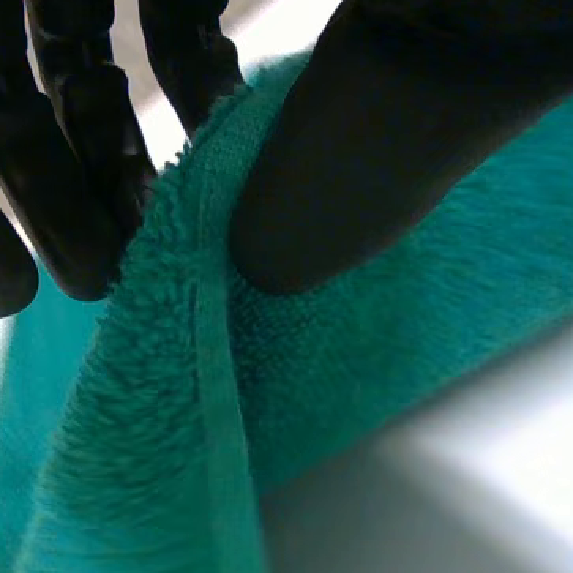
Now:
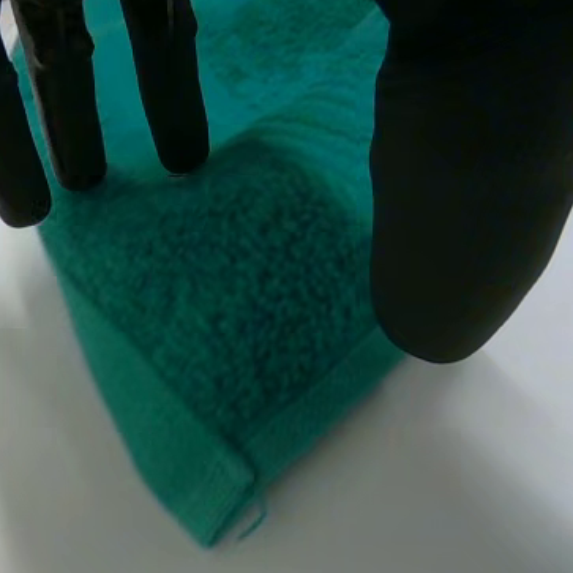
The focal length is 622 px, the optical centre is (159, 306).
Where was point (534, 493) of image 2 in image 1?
out of view
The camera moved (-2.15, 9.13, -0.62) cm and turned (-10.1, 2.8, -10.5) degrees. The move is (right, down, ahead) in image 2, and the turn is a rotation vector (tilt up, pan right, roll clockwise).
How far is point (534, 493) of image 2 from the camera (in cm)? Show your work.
In image 1: out of view, so can't triangulate
Depth by eye ≈ 10.0 cm
